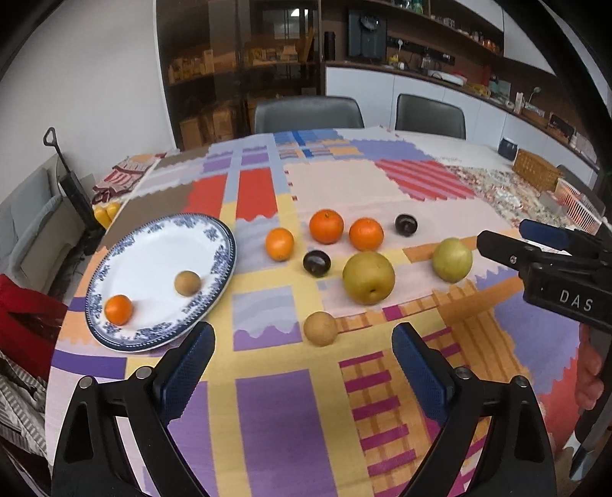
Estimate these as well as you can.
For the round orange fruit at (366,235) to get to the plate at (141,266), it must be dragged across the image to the left.
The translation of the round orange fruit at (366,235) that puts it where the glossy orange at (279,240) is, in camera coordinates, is 9 centimetres left, 1 centimetre down and 0 centimetres back.
